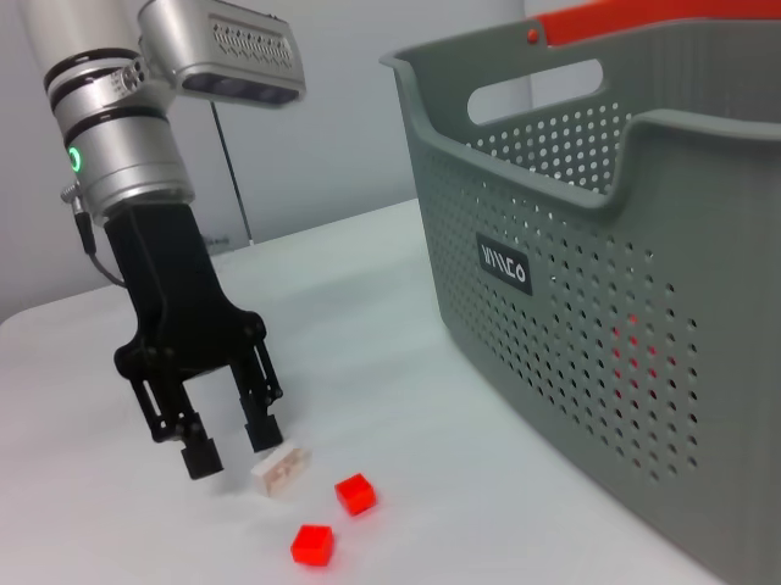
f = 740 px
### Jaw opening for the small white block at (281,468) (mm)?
21 millimetres

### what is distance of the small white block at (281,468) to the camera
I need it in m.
0.430 metres

